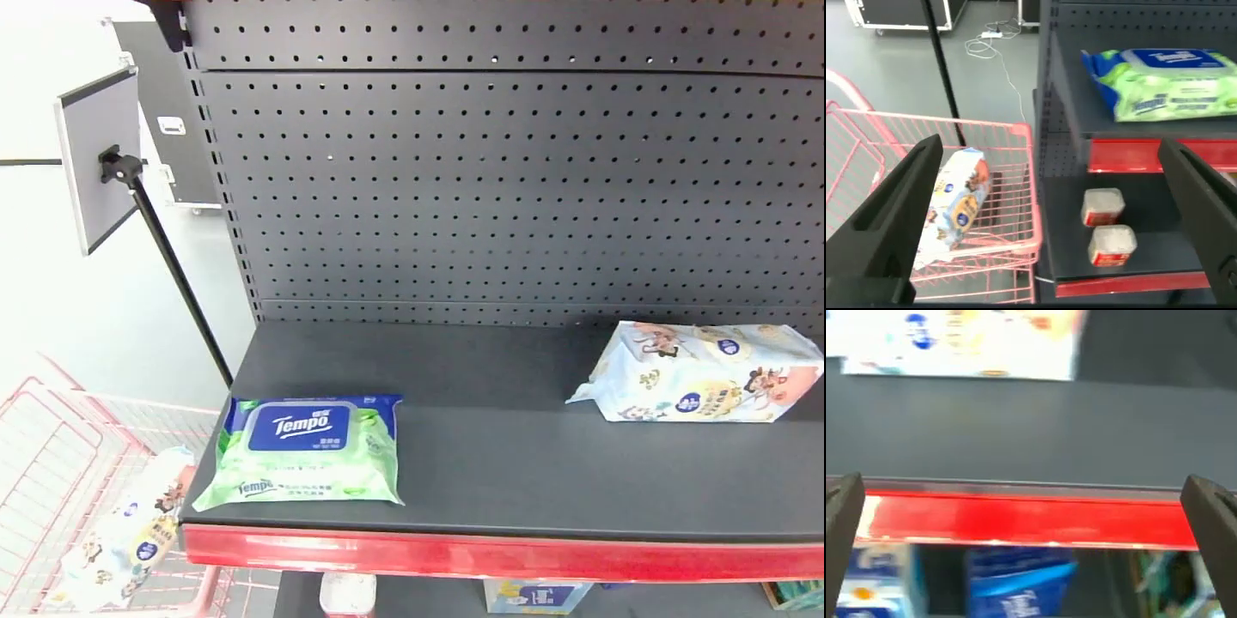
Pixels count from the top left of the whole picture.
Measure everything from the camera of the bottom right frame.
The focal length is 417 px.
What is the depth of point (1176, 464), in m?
0.326
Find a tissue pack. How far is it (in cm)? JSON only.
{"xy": [940, 324], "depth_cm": 33.7}
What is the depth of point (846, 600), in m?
0.517
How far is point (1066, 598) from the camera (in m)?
0.701
